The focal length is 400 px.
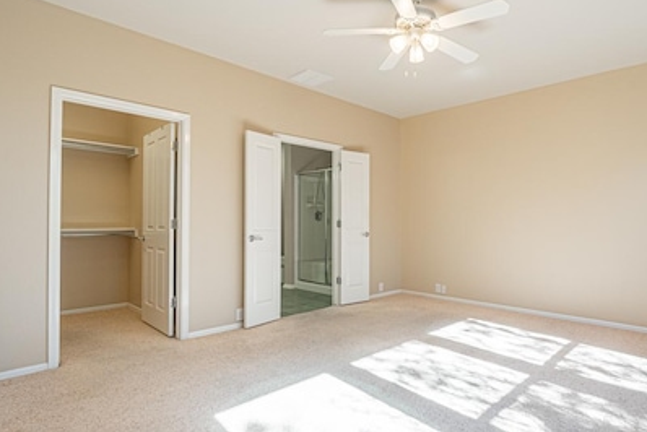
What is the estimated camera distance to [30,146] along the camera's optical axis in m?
3.37

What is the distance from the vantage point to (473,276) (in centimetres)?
517

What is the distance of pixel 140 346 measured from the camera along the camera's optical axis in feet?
12.9

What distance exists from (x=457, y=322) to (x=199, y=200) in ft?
9.99

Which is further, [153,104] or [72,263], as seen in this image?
[72,263]

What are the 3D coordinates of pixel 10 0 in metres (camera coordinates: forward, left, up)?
(3.29, 2.21, 1.57)

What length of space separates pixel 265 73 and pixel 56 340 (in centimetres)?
314

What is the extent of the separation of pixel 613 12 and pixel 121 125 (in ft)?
18.5

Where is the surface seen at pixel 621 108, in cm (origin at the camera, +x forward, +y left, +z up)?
(374, -317, 115)

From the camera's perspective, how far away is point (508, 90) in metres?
4.63

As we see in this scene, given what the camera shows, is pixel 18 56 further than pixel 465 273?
No

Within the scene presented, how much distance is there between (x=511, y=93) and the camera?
15.4 ft

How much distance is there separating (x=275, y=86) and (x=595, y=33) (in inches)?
131

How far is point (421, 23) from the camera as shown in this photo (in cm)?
267

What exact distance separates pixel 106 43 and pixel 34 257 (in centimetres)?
182

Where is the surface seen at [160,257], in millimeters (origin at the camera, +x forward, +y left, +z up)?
(4436, 1603, -417)

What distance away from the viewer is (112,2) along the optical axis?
11.0 feet

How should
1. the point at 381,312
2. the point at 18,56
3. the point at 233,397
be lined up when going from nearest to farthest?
the point at 233,397 < the point at 18,56 < the point at 381,312

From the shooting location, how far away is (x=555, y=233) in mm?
4290

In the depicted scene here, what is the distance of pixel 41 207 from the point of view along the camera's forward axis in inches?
134

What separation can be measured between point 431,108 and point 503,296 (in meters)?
2.81

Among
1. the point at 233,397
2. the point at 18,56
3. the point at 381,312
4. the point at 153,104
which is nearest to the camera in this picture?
the point at 233,397

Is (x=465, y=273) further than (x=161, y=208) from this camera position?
Yes
